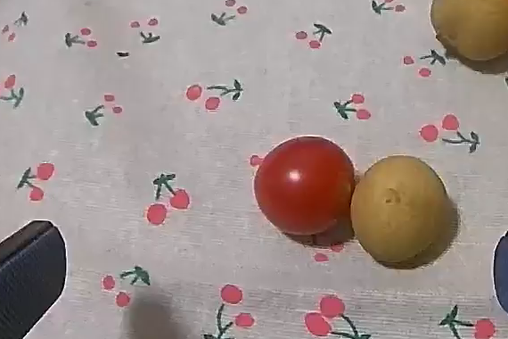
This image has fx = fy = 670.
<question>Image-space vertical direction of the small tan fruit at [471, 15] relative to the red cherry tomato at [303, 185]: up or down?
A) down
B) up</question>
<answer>B) up</answer>
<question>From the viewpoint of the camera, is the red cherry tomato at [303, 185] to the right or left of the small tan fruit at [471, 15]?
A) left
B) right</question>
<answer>A) left</answer>
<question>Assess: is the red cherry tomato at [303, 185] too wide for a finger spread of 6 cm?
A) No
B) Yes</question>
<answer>A) No</answer>
